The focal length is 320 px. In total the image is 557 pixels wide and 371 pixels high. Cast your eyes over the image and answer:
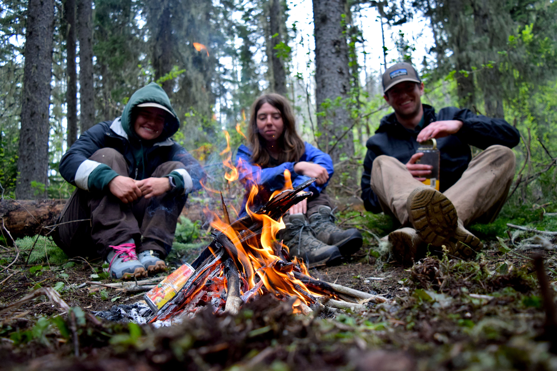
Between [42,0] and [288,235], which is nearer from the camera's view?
[288,235]

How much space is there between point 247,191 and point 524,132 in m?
12.8

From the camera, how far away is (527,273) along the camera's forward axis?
165 centimetres

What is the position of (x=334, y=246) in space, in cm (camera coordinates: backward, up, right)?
(-296, -56, 51)

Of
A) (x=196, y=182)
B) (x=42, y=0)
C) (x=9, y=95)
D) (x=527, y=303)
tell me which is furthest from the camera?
(x=9, y=95)

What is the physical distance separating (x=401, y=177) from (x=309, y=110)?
3.22m

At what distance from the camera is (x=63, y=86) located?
13328 mm

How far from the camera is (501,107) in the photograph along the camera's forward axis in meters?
8.54

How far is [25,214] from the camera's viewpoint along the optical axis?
3793 millimetres

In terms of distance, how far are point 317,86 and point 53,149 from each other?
39.2ft

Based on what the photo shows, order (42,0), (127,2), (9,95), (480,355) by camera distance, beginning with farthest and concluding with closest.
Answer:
1. (127,2)
2. (9,95)
3. (42,0)
4. (480,355)

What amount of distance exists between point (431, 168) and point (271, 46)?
11.5m

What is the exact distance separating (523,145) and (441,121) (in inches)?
228

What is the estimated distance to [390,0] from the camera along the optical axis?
836 cm

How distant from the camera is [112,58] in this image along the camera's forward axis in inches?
388

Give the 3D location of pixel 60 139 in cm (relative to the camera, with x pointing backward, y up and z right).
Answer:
(-1309, 187, -880)

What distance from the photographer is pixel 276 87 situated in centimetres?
1137

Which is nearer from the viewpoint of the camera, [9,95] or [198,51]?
[9,95]

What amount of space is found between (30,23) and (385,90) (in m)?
6.70

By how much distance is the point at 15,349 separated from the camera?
1.02 meters

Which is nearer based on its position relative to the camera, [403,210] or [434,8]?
[403,210]

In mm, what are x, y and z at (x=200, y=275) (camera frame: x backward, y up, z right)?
(-1876, -519, -454)

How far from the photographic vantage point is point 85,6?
8.86 meters
